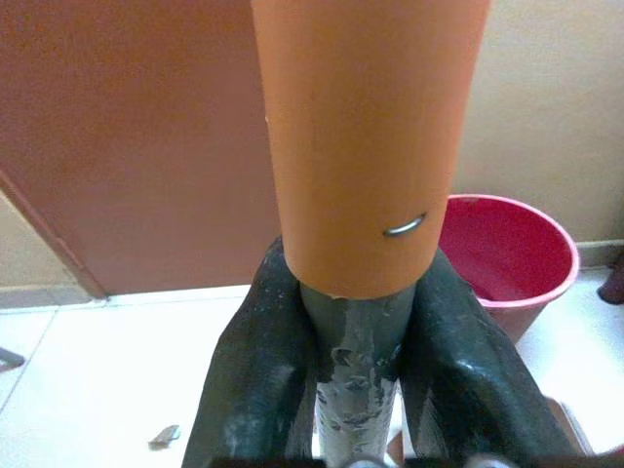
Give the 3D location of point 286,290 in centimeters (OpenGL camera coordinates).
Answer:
(-0.5, -1.0, -6.8)

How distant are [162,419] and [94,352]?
264mm

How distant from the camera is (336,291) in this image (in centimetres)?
6.0

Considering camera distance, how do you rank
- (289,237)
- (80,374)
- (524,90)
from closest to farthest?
(289,237), (524,90), (80,374)

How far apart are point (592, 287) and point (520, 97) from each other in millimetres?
453

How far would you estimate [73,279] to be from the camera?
1089 mm

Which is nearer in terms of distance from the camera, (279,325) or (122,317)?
(279,325)

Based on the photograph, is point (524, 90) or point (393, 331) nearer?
point (393, 331)

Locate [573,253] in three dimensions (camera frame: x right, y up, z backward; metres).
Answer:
(0.402, -0.033, -0.614)

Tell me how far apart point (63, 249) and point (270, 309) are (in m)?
1.07

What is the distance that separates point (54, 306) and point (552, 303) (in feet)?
3.98

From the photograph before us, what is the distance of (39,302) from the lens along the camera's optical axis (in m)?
1.07

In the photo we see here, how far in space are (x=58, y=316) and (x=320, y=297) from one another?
3.901 ft

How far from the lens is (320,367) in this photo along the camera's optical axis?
2.97 inches

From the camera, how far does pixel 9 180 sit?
832mm

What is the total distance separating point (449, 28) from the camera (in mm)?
48

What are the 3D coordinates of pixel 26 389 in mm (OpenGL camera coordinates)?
(-670, -364, -917)

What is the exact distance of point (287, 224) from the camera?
0.199ft

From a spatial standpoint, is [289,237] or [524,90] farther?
[524,90]

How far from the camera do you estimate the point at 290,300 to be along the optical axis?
0.07 m

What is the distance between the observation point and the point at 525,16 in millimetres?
583

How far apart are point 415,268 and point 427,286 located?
1.2cm

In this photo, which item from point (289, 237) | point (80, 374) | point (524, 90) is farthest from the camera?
point (80, 374)
